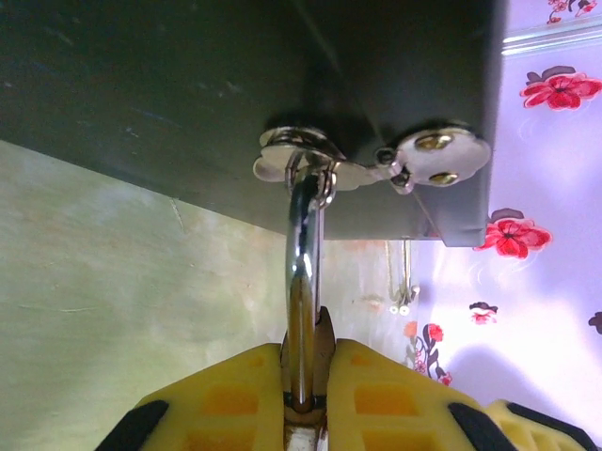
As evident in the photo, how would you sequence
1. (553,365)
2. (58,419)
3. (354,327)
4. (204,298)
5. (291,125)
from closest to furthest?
(291,125), (58,419), (204,298), (354,327), (553,365)

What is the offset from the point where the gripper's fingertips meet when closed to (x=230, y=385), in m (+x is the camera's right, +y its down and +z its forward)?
(-0.015, 0.001, -0.024)

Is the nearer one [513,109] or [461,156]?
[461,156]

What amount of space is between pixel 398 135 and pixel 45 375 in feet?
0.29

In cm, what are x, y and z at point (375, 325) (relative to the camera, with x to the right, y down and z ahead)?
(6.9, 9.3, 34.2)

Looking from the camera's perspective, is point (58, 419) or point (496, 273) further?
point (496, 273)

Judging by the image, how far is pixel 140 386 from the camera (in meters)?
0.10

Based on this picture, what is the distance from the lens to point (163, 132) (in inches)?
2.67

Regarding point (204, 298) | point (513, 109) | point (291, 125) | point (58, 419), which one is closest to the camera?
point (291, 125)

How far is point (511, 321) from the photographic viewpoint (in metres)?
0.59

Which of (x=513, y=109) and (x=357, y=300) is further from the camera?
(x=513, y=109)

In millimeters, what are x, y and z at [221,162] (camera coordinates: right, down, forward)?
(-17, -14, 80)

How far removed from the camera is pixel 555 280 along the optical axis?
1.899 ft

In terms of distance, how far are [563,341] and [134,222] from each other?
2.165 ft

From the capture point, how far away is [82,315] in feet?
0.29

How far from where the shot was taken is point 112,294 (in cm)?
9.7

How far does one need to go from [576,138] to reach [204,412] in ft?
2.46

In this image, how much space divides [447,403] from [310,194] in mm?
43

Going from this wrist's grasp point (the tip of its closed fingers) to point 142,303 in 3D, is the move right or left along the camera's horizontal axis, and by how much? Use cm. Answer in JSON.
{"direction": "left", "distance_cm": 4.7}

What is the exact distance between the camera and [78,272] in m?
0.09

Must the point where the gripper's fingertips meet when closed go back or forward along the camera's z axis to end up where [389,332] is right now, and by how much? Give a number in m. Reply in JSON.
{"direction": "forward", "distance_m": 0.307}

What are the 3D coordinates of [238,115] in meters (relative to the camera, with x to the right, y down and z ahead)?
(-0.010, -0.018, 0.060)

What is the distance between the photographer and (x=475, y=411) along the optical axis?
0.200 ft

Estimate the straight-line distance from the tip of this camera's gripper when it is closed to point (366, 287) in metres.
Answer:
0.23

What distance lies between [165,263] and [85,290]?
0.086 feet

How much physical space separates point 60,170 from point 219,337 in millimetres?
80

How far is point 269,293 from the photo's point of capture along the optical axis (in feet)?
0.55
